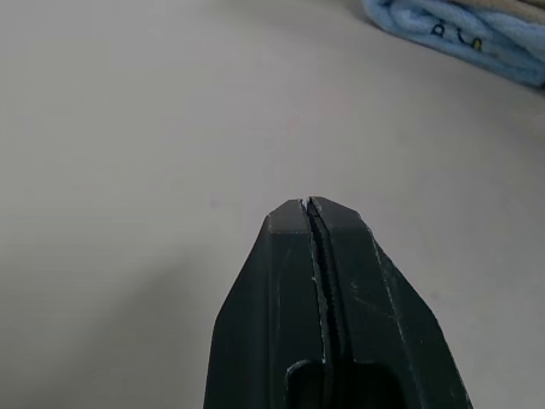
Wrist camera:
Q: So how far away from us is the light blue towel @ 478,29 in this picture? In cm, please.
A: 33.2
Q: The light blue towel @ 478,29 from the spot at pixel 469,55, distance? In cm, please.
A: 2.0
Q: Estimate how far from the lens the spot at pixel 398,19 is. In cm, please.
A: 35.3
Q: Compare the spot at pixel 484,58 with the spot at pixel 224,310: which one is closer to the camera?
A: spot at pixel 224,310
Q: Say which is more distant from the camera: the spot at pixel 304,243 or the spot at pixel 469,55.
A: spot at pixel 469,55
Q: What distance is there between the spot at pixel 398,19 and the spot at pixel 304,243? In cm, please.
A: 32.8
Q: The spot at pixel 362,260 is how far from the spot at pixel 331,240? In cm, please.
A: 0.6
